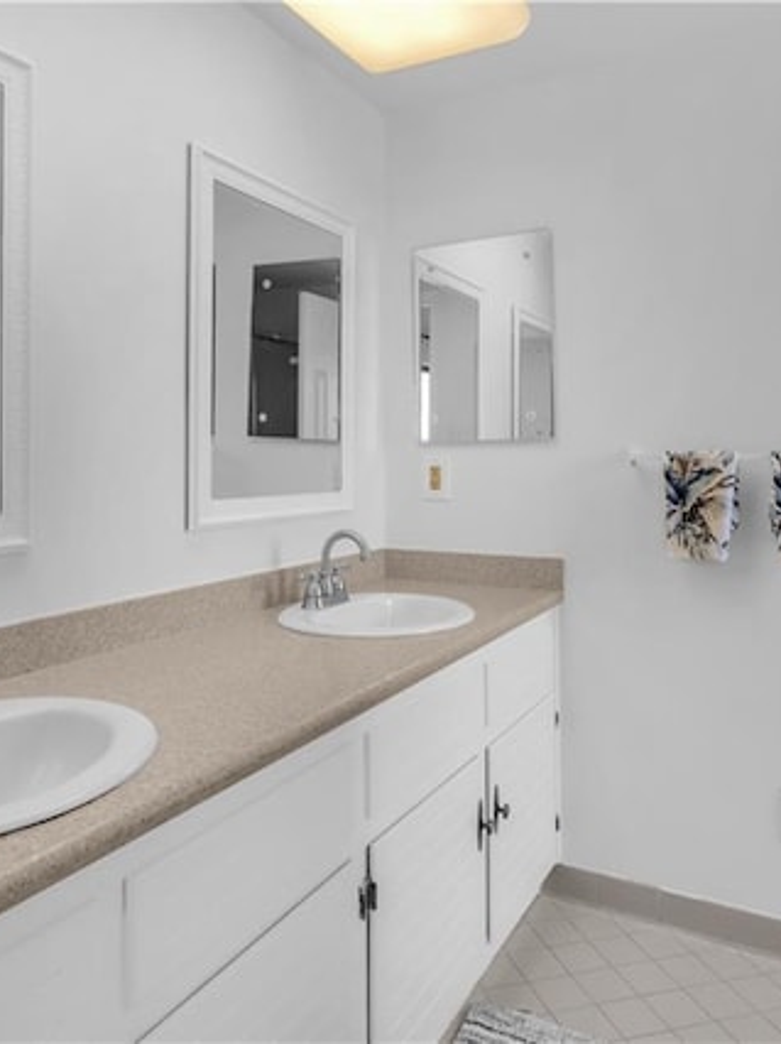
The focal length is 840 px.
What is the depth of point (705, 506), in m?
2.02
